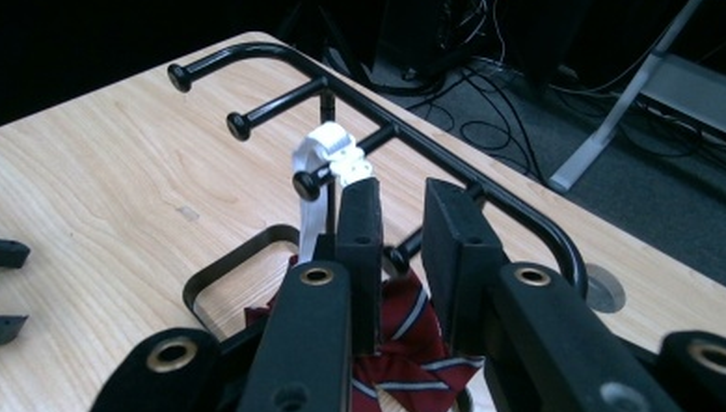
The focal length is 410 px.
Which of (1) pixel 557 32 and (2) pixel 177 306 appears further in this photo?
(1) pixel 557 32

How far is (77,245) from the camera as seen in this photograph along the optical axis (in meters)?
0.338

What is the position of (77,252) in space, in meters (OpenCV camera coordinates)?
(-0.234, 0.038, 0.333)

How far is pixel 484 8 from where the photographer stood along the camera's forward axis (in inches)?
67.66

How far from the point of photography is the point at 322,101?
0.197m

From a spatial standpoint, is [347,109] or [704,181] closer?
[347,109]

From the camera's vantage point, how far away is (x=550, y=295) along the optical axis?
0.065 meters

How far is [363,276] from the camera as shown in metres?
0.077

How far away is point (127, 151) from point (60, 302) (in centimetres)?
16.7

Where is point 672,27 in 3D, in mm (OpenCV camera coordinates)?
(951, -549, 1211)

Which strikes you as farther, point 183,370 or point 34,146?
point 34,146

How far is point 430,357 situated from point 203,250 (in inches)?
8.15

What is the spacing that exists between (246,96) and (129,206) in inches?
7.65

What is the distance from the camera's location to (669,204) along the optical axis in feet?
4.591

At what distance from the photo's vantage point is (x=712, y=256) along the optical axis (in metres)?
1.263

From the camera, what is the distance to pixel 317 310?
0.062m

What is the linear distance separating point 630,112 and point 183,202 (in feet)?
6.465

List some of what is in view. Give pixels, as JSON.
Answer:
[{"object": "dark red striped tie", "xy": [410, 343]}]
